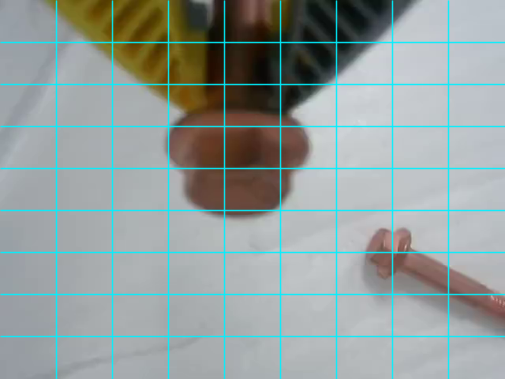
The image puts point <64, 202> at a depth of 30 cm.
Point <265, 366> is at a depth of 28 cm.
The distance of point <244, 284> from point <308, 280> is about 5 cm.
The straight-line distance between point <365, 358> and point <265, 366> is 8 cm.
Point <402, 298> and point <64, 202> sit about 28 cm from each other.
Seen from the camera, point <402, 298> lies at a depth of 26 cm.
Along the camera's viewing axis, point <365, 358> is 27 cm out.
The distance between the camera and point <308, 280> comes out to 27 cm.
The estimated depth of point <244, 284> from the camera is 28 cm.
